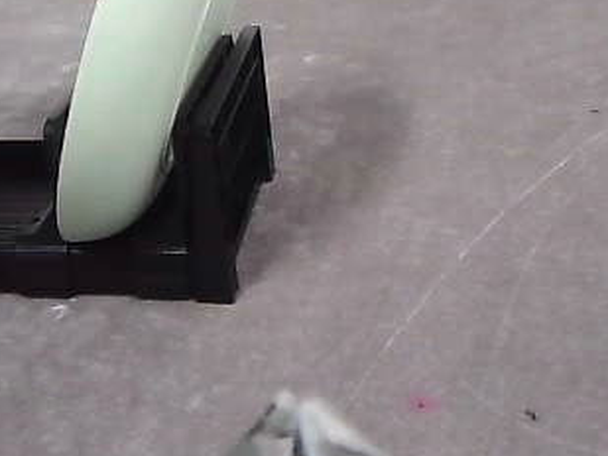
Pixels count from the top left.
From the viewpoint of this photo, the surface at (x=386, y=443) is 296 millimeters away.
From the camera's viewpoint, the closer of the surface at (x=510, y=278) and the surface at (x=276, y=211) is the surface at (x=510, y=278).
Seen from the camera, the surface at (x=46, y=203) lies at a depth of 448 millimeters.
